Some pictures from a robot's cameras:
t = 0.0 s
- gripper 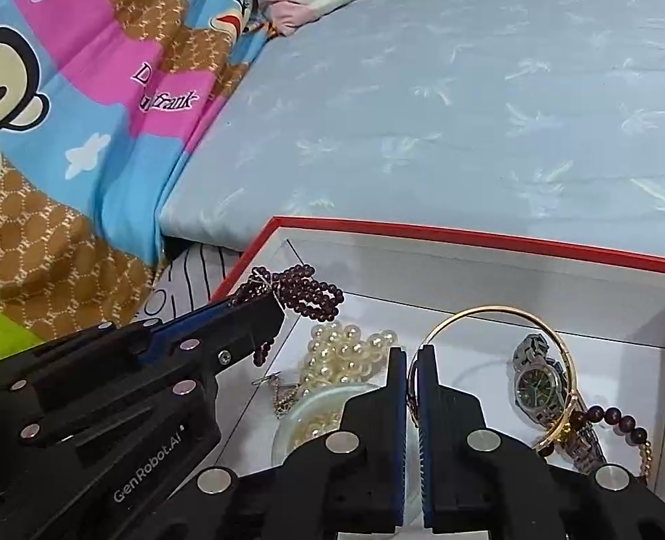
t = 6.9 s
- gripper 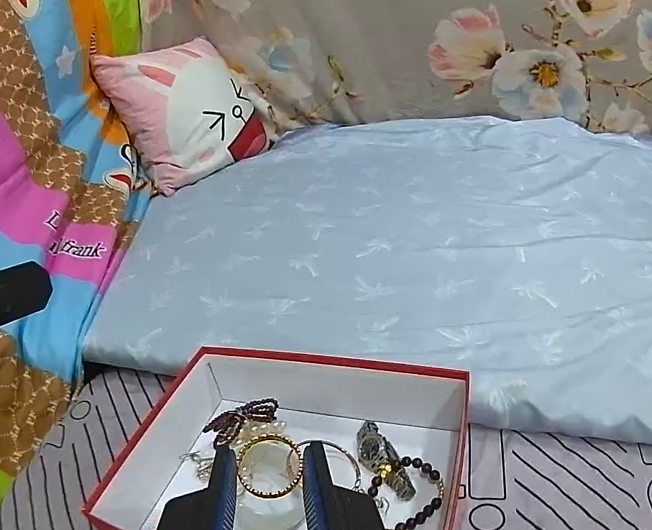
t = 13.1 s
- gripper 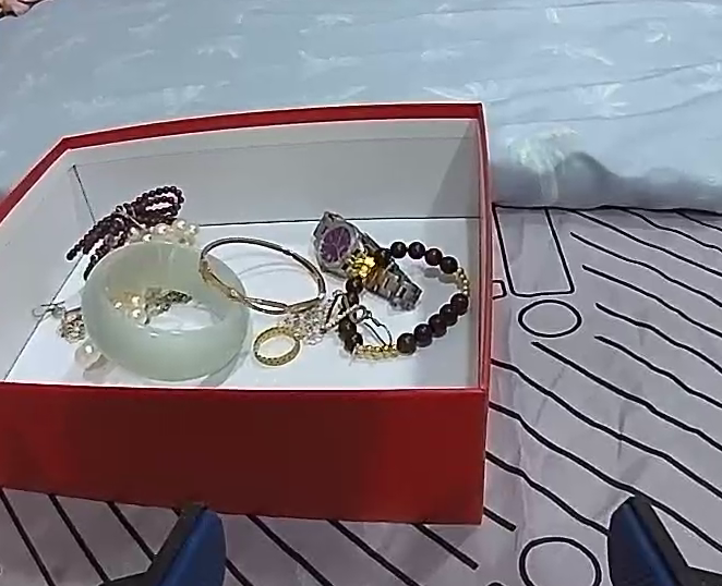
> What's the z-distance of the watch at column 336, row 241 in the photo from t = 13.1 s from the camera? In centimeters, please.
31.9 cm.
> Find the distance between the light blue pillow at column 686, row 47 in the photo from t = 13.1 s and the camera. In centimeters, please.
43.9 cm.
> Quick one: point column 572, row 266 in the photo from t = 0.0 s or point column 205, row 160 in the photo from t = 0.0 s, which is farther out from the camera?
Point column 205, row 160 in the photo from t = 0.0 s.
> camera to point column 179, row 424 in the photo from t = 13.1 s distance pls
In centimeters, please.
19.2 cm.
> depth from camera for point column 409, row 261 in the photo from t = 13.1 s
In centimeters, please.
31.9 cm.
